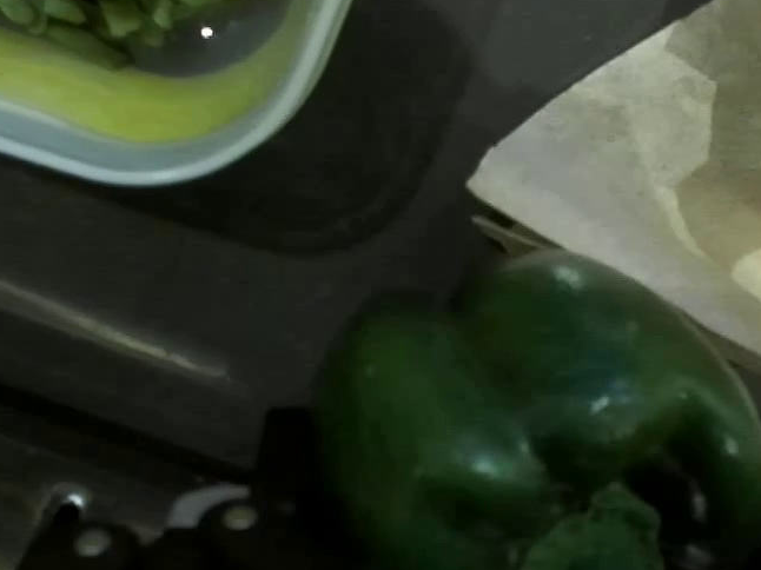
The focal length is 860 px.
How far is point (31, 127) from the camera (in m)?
0.14
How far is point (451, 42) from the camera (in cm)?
20.2
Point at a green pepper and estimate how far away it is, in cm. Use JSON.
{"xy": [538, 406], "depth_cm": 12.7}
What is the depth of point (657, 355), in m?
0.13
